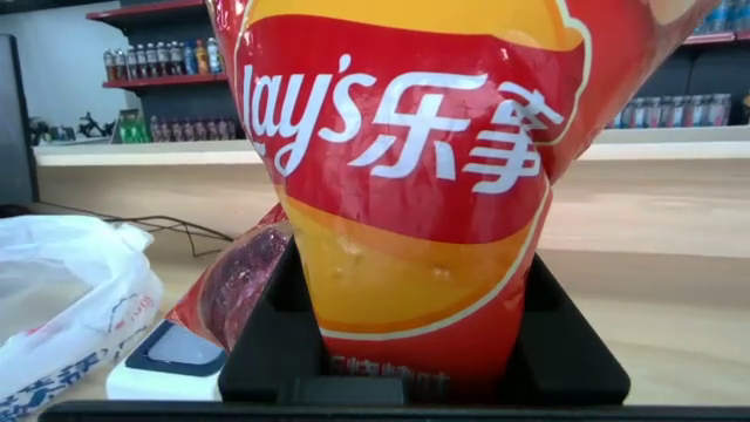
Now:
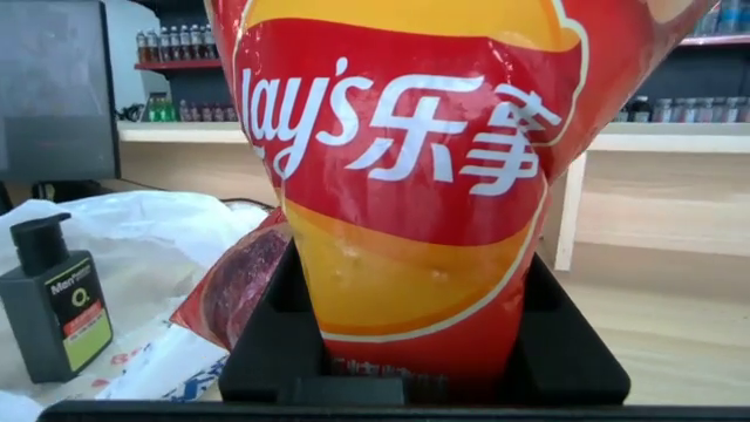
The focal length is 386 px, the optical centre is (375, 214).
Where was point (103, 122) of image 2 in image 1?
[17, 149]
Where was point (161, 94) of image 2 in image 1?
[131, 111]
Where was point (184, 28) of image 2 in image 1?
[151, 46]
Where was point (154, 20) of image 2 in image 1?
[122, 39]
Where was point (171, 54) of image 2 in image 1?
[139, 72]
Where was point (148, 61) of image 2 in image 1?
[116, 79]
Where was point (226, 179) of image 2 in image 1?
[149, 198]
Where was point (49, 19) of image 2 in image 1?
out of view
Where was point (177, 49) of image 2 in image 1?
[145, 67]
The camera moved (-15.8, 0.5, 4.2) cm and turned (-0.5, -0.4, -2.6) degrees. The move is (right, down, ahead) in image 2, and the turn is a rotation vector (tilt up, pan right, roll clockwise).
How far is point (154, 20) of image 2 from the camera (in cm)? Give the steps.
Match in image 1: (122, 39)
Lens distortion: small
Without the rotation = (122, 39) rotated by (0.5, 0.4, 2.6) degrees = (133, 24)
Shift in x = 133 − 154 = -21 px
Pixels from centre = 133 − 375 = -242 px
Depth = (focal length × move right − pixels from centre × move ahead) ÷ shift = (386 × (-15.8) − (-242) × 4.2) ÷ (-21) = (-6098.8 − (-1016.4)) ÷ (-21) = -5082.4 ÷ (-21) = 242.0 cm
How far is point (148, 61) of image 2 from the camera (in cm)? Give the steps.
Match in image 1: (116, 79)
Lens distortion: small
Without the rotation = (116, 79) rotated by (0.5, 0.4, 2.6) degrees = (126, 64)
Shift in x = 126 − 148 = -22 px
Pixels from centre = 126 − 375 = -249 px
Depth = (focal length × move right − pixels from centre × move ahead) ÷ shift = (386 × (-15.8) − (-249) × 4.2) ÷ (-22) = (-6098.8 − (-1045.8)) ÷ (-22) = -5053 ÷ (-22) = 229.7 cm
